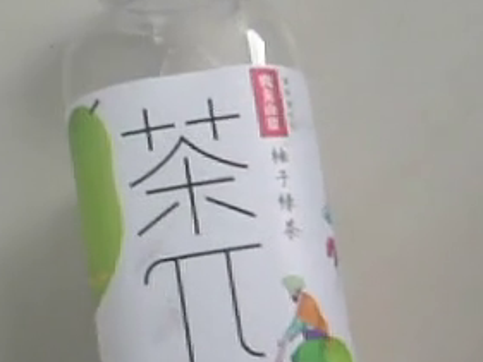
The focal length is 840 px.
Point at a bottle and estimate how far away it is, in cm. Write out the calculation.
Location: (208, 275)
Edge pixels: (87, 261), (332, 223)
Span in pixels = sqrt((332 - 87)^2 + (261 - 223)^2) = 248 px
Physical span ≈ 5.8 cm
Distance = focal length * physical span / span in pixels = 840 * 5.8 / 248 = 19.6 cm
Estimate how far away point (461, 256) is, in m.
0.25
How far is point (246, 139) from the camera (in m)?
0.19
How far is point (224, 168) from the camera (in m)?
0.19
